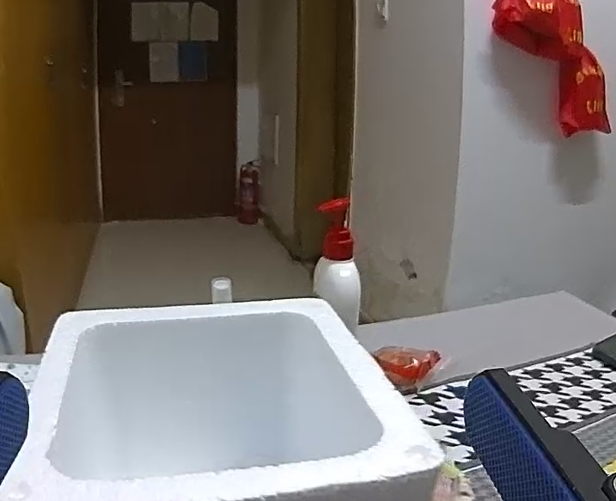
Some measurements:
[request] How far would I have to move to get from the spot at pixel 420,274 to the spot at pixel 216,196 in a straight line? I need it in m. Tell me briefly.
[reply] Going straight from the spot at pixel 420,274 to the spot at pixel 216,196 covers 2.538 m.
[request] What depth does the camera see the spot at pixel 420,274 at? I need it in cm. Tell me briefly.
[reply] Looking through the camera, the spot at pixel 420,274 is about 178.9 cm away.
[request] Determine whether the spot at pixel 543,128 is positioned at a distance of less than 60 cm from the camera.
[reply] No
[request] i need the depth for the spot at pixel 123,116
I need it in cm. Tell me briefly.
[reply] Relative to the camera, the spot at pixel 123,116 sits at a depth of 363.1 cm.
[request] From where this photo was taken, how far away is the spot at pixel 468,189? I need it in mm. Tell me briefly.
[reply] The distance from the camera to the spot at pixel 468,189 is 1548 mm.
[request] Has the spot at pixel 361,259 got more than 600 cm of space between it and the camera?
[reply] No
